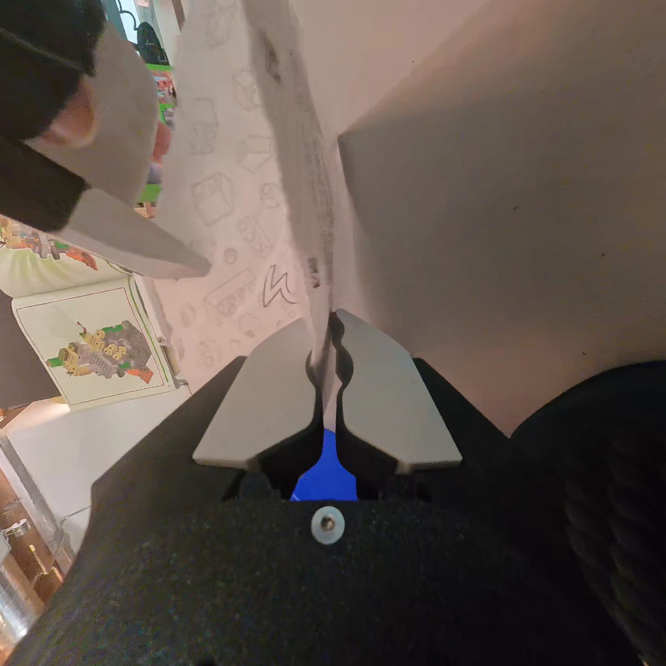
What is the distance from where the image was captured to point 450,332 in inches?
7.30

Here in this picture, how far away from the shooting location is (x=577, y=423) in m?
0.123

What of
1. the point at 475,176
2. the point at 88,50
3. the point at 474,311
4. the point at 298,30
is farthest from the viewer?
the point at 298,30

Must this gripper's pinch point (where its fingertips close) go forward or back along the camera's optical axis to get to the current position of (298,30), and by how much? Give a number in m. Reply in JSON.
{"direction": "forward", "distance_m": 0.077}

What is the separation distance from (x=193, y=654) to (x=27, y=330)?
1.919ft

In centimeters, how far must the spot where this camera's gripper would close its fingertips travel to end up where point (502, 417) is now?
12.5

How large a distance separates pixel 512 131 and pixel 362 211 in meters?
0.112

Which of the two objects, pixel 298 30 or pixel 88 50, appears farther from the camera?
pixel 298 30

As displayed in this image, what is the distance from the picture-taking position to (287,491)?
0.091m

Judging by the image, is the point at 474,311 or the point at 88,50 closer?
the point at 88,50

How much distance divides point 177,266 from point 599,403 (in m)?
0.174

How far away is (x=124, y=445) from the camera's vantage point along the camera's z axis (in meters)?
4.057

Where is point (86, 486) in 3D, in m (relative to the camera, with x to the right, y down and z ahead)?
(-3.438, 2.136, 3.898)

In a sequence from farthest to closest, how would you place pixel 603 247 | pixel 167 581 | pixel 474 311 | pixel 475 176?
pixel 474 311 > pixel 475 176 > pixel 603 247 > pixel 167 581

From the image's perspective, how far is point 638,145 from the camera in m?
0.097

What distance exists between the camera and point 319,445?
0.255 feet

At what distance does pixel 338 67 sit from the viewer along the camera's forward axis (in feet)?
0.648

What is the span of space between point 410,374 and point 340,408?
0.027 metres

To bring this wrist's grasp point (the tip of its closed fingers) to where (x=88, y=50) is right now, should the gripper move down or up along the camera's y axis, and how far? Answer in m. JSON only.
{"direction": "up", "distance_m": 0.055}

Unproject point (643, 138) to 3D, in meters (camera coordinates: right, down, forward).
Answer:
(0.106, -0.066, 0.095)

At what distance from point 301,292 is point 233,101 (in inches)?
2.42

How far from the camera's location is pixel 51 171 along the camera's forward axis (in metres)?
0.062

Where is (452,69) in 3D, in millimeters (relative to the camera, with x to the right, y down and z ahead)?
(59, -130, 138)

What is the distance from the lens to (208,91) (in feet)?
0.284

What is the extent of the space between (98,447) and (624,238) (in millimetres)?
5357

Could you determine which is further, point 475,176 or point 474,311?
point 474,311

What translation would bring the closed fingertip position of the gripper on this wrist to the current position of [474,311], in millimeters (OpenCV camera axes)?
(85, -3, 23)
